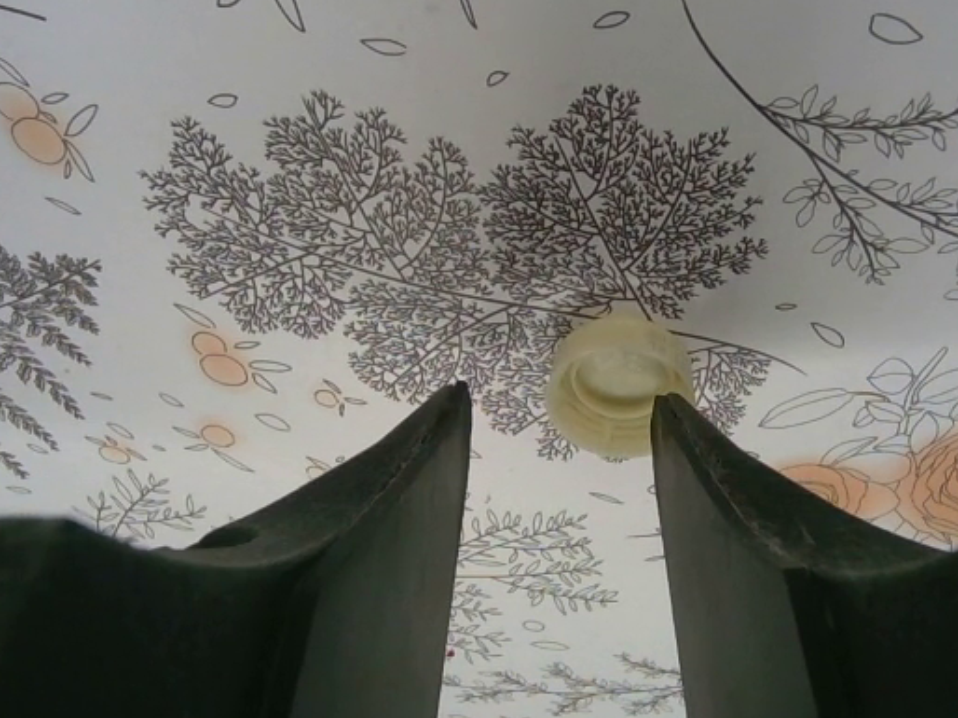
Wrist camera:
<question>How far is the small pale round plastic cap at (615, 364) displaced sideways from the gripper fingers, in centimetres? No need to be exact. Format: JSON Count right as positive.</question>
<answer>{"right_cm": 1}</answer>
